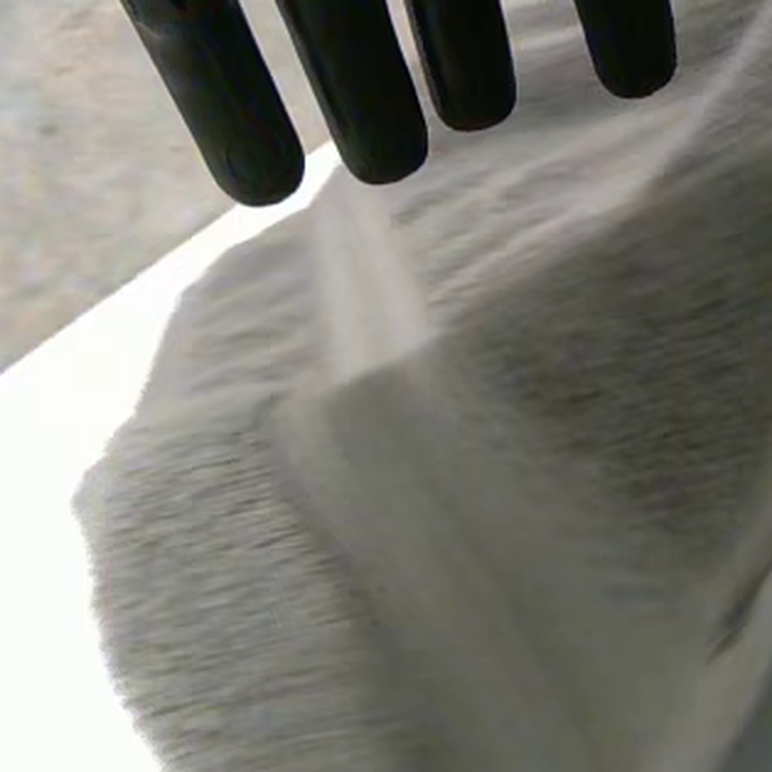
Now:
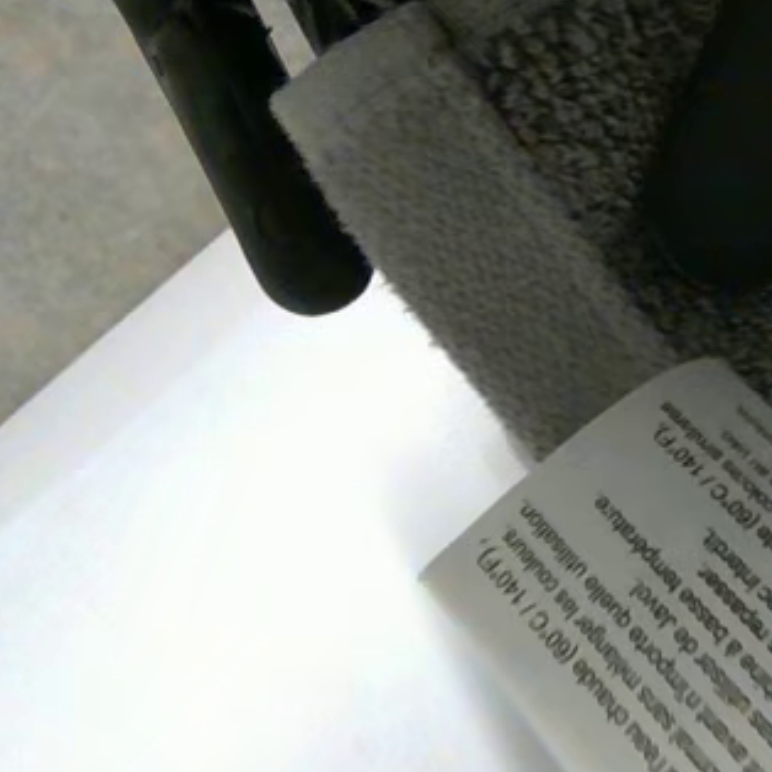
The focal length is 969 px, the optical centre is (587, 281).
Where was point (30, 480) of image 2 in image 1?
out of view
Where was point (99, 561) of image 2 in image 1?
out of view
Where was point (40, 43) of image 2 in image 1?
out of view
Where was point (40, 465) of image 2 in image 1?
out of view
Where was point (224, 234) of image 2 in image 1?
[22, 362]
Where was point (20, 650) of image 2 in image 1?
out of view
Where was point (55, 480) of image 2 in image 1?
out of view
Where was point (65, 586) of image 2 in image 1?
out of view
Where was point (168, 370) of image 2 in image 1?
out of view
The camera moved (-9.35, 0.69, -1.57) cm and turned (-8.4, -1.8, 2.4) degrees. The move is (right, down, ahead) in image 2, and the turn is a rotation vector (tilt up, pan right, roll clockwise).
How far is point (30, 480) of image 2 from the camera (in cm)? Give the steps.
In image 1: out of view, so can't triangulate
Depth by eye ≈ 50.0 cm
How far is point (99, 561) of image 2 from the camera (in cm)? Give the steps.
In image 1: out of view, so can't triangulate
Depth by eye ≈ 40.2 cm
